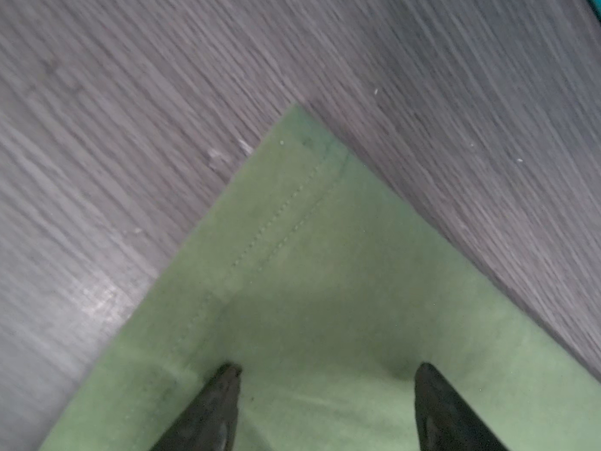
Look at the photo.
1. Estimate the camera's range to the spot at [230, 380]. Use mm. A rough figure will do.
90
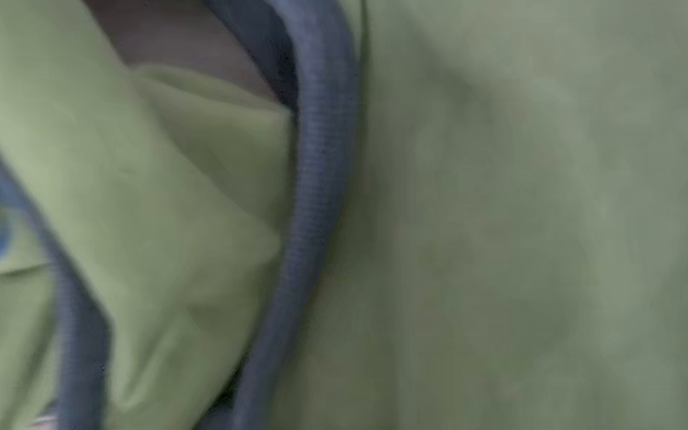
2. Estimate the camera's range to the spot at [216, 65]. Use mm. A rough figure will do.
127
